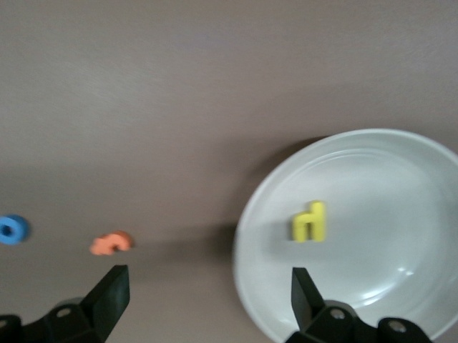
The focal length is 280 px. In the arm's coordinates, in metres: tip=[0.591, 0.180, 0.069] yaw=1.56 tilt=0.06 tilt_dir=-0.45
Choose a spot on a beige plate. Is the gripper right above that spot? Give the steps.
Beige plate: at (401, 286)
Going straight down, the gripper lands at: (219, 227)
Offset right in the image: about 0.160 m
Offset up in the image: about -0.055 m
Image right, in the arm's axes = (cos(yaw), sin(yaw)) = (cos(1.56), sin(1.56)) = (0.011, 1.000)
Image up, in the arm's axes = (-sin(yaw), cos(yaw)) = (-1.000, 0.011)
Move = offset right * image right + offset up * image up = 0.160 * (0.011, 1.000) + (-0.055) * (-1.000, 0.011) = (0.057, 0.159) m
Target = tip + move = (0.591, 0.180) + (0.057, 0.159) = (0.648, 0.339) m
Distance to move = sqrt(0.057^2 + 0.159^2) = 0.169 m
Lined up (within 0.02 m)? 0.169 >= 0.02, so no
